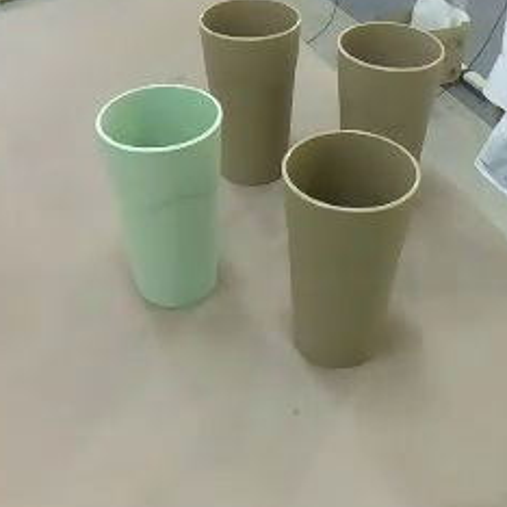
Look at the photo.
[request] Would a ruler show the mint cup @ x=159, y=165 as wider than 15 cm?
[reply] No.
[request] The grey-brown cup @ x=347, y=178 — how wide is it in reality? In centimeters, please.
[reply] Approximately 7.2 cm.
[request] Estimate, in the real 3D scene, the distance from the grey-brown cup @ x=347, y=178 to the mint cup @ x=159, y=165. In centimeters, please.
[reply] Approximately 13.0 cm.
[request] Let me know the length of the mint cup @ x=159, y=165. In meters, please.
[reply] Approximately 0.171 m.
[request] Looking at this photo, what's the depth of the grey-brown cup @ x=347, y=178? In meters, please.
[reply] Approximately 0.529 m.
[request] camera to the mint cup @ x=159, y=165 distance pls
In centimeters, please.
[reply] Approximately 50.6 cm.
